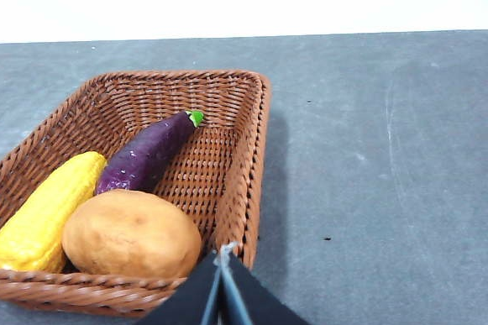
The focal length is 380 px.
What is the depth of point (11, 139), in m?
0.429
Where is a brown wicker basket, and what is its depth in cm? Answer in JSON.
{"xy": [236, 119], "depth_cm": 39.9}
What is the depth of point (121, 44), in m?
0.701
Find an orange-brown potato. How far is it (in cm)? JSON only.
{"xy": [132, 233], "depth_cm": 20.7}
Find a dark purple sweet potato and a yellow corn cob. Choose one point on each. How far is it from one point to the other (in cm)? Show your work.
Dark purple sweet potato: pixel (147, 152), depth ≈ 30.1 cm
Yellow corn cob: pixel (44, 212), depth ≈ 24.6 cm
Offset in the image plane ≈ 7.0 cm
Depth offset = 30.1 - 24.6 = 5.5 cm
Distance = sqrt(offset in the image plane^2 + depth offset^2) = sqrt(7.0^2 + 5.5^2) = 8.9 cm
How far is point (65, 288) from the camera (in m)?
0.181
